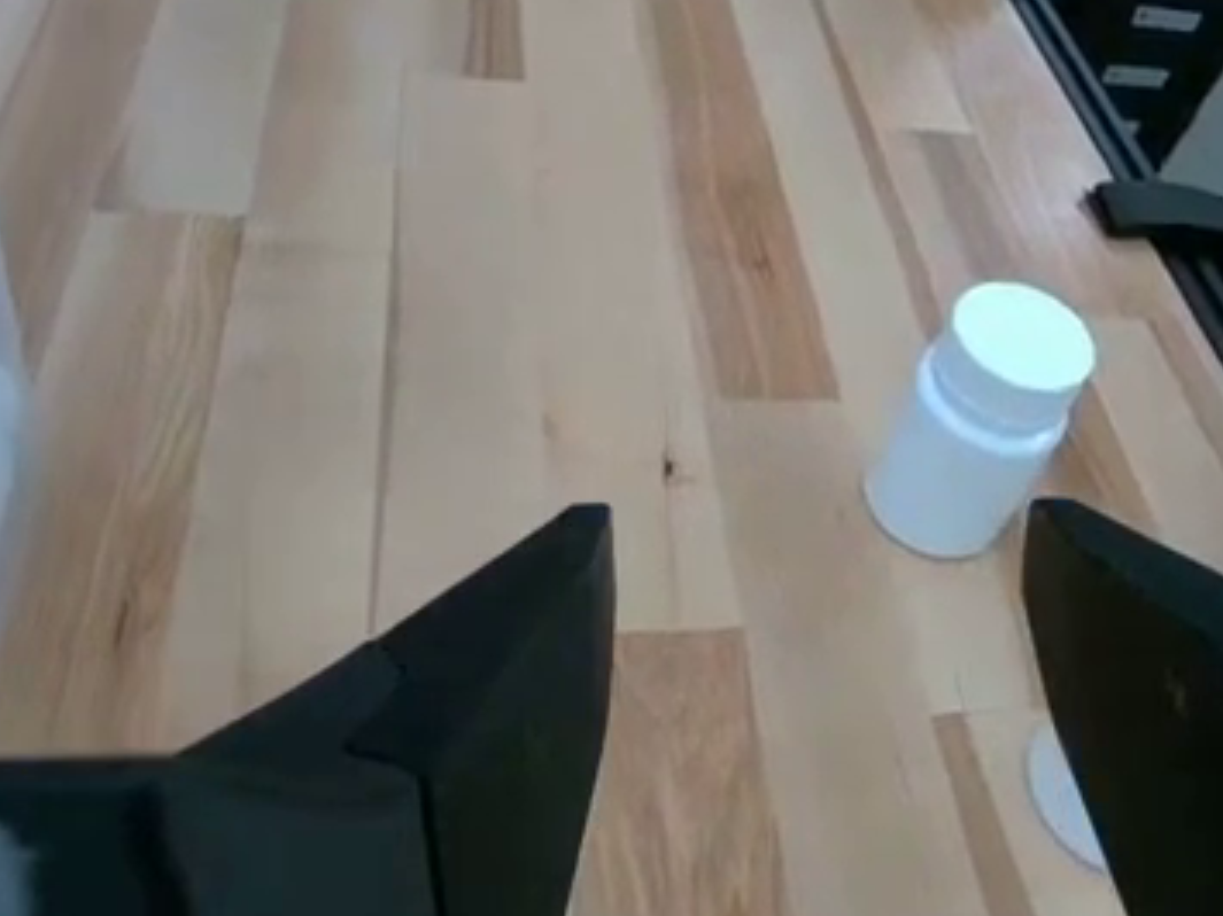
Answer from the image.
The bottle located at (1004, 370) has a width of 3.7 cm.
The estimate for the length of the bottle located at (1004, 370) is 7.6 cm.
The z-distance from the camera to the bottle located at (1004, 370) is 25.8 cm.
